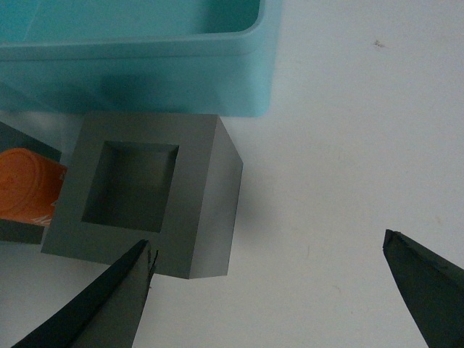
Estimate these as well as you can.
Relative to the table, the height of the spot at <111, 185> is 72 millimetres.
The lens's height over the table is 230 millimetres.
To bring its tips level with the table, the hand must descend 128 millimetres.
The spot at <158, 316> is 0 millimetres above the table.
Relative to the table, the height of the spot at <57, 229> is 85 millimetres.
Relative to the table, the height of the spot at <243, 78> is 71 millimetres.
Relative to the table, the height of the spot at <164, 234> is 86 millimetres.
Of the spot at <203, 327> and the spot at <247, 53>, the spot at <247, 53> is higher.
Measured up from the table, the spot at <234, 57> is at 95 millimetres.
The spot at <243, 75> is 75 millimetres above the table.
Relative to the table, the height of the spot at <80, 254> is 85 millimetres.
